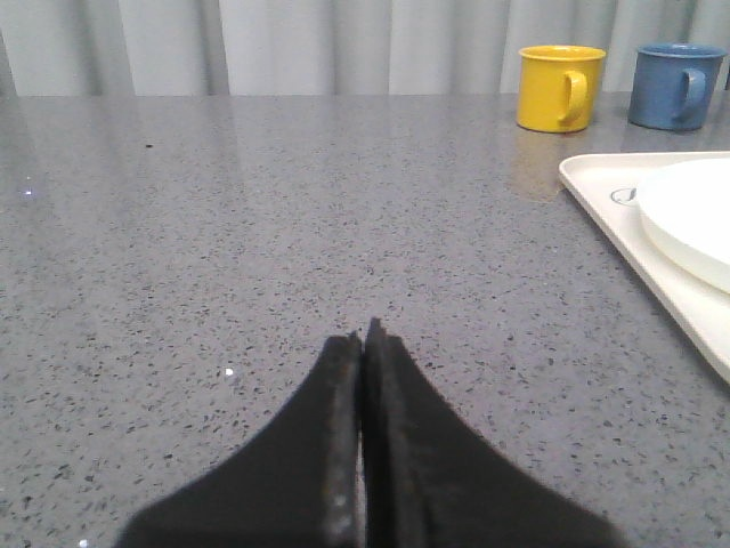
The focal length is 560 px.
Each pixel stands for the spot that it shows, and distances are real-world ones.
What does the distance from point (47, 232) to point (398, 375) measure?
0.325 metres

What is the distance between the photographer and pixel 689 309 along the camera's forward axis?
0.842 ft

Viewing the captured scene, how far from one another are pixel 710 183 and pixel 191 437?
0.353 metres

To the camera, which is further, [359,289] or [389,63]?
[389,63]

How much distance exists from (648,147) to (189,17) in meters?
0.521

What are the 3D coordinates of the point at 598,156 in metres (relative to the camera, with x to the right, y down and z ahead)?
(0.173, -0.068, 0.418)

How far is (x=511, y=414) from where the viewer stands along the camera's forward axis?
0.665 feet

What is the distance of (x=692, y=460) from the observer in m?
0.183

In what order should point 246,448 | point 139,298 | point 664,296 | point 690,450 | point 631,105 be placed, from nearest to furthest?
1. point 246,448
2. point 690,450
3. point 664,296
4. point 139,298
5. point 631,105

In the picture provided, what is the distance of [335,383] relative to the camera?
0.319 ft

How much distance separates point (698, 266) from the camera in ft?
0.888

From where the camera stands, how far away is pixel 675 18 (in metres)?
0.664

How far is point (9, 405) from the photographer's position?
0.212m

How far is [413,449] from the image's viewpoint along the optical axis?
0.075 meters

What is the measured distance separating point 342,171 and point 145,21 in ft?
1.260

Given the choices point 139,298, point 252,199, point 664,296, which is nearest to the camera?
point 664,296

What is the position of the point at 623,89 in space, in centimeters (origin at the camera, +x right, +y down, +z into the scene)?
(31.3, -19.3, 68.7)

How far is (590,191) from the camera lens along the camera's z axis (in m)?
0.389

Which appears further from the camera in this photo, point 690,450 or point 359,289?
point 359,289

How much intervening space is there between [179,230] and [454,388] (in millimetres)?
212

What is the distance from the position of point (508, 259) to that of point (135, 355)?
0.630ft

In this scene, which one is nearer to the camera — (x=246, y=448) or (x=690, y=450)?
(x=246, y=448)

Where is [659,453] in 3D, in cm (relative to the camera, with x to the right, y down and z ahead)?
(9.7, 6.7, 18.6)
